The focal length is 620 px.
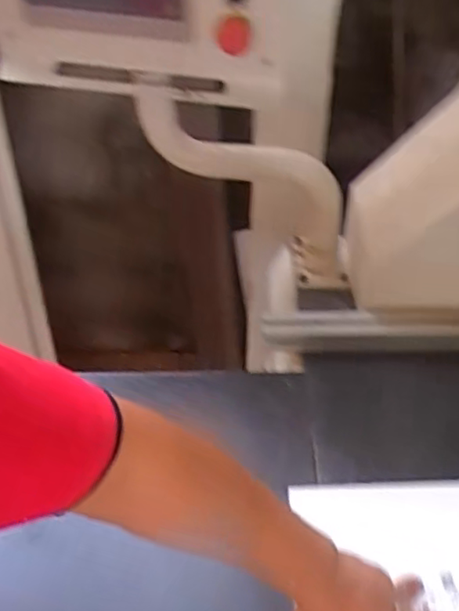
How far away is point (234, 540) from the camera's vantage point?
0.462 meters

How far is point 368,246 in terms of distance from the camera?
1.013 metres

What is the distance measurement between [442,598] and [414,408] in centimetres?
29.7

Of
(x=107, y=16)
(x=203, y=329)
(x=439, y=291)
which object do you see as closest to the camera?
(x=107, y=16)

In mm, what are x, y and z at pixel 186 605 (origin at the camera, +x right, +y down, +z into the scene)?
(-43, 309, 640)

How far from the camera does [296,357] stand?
2.849ft

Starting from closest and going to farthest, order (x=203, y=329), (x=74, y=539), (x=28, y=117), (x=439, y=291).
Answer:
(x=74, y=539) < (x=439, y=291) < (x=28, y=117) < (x=203, y=329)

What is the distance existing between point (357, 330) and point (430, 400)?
0.477ft

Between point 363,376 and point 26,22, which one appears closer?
point 26,22

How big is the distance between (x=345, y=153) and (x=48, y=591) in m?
1.032

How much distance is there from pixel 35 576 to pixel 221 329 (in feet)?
3.614

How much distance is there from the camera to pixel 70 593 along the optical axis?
651 millimetres

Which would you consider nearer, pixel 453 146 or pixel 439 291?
pixel 453 146

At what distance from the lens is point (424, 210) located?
92.0 cm

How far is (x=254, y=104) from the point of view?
79.0 centimetres

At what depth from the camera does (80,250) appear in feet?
5.439

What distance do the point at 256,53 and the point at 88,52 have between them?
0.687 feet

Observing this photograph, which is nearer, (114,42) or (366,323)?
(114,42)

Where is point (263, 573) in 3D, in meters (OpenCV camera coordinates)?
(0.027, 0.209, 0.479)

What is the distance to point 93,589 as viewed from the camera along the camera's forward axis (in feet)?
2.147

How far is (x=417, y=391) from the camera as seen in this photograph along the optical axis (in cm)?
86.3

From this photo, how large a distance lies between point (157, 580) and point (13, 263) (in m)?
1.023

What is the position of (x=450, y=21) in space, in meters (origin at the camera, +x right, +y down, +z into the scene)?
(0.397, -0.507, 1.096)
